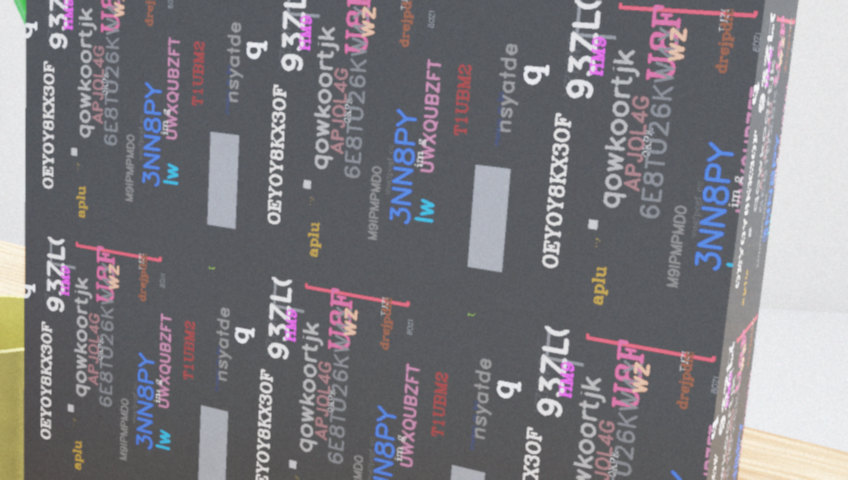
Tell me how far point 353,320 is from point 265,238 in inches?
1.36

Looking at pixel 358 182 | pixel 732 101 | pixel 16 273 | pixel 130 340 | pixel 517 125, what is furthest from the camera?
pixel 16 273

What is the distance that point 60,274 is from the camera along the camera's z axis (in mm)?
357

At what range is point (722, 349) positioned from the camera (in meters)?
0.275

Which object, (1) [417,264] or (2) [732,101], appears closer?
(2) [732,101]

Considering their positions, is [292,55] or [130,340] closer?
[292,55]

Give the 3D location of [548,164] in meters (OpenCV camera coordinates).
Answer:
(0.031, -0.019, 0.286)

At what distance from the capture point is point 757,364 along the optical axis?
9.858 ft

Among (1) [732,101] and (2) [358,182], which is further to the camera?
(2) [358,182]

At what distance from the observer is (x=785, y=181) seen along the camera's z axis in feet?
11.697

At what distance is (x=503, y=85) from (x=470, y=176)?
0.025m

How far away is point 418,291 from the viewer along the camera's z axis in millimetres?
306

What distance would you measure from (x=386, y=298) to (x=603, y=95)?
0.080 m

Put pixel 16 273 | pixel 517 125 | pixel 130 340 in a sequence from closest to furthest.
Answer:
1. pixel 517 125
2. pixel 130 340
3. pixel 16 273

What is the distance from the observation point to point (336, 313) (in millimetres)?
318

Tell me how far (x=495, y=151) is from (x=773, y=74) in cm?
7.1

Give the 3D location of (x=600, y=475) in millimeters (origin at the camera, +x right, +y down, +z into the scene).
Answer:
(44, 59, 292)

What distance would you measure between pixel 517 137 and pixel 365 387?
0.082 meters

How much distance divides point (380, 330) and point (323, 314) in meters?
0.018

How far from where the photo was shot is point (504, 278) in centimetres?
29.5

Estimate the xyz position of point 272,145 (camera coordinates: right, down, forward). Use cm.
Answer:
(-4.2, -2.6, 31.9)

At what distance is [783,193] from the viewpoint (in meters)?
3.572

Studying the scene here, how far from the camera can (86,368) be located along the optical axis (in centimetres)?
35.8
